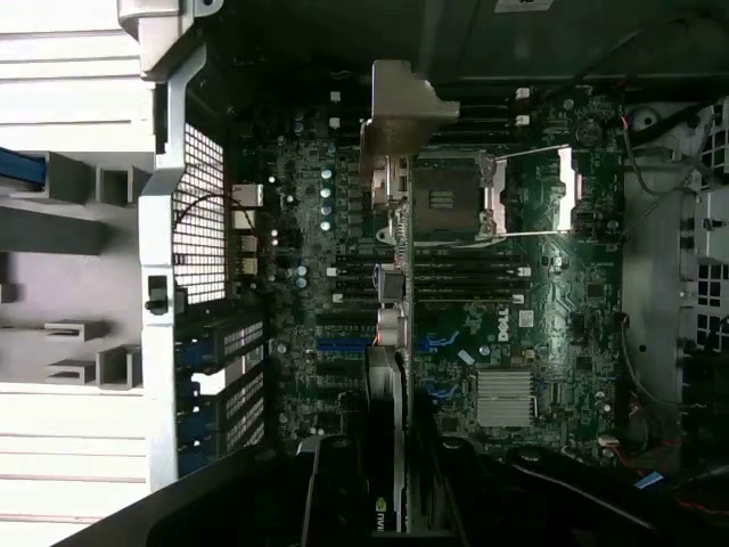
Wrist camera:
dist the surface at 468,418 to the surface at 345,465: 0.285 meters.
lens-to-surface at 399,491 distance: 0.130 meters.
nearer to lens (the surface at 527,476 / the surface at 583,272): The surface at 527,476.
line length the surface at 583,272 to the surface at 96,317: 0.416 meters.
the surface at 345,465 z-depth: 0.099 meters.
depth of the surface at 96,317: 0.397 meters.
straight-line distance the surface at 399,491 to the surface at 245,182: 0.284 meters.
